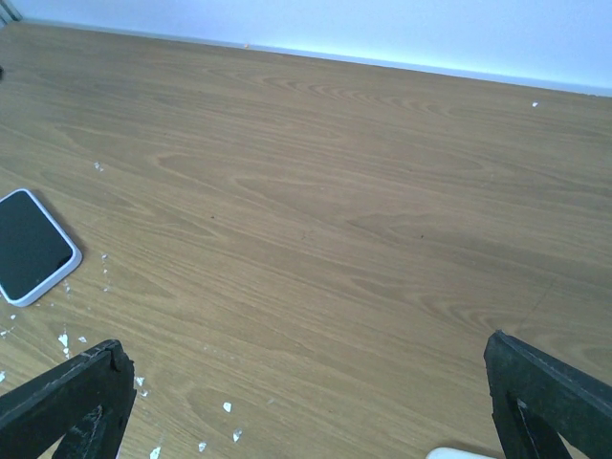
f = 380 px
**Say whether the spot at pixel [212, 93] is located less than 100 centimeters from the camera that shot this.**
Yep.

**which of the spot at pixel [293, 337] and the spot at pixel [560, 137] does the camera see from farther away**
spot at pixel [560, 137]

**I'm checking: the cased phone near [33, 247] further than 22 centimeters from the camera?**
Yep.

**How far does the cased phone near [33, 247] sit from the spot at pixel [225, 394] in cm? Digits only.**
26.4

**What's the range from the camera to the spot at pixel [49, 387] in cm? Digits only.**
6.7

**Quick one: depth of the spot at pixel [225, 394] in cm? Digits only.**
29.1

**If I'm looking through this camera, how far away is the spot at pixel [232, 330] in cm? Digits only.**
31.9

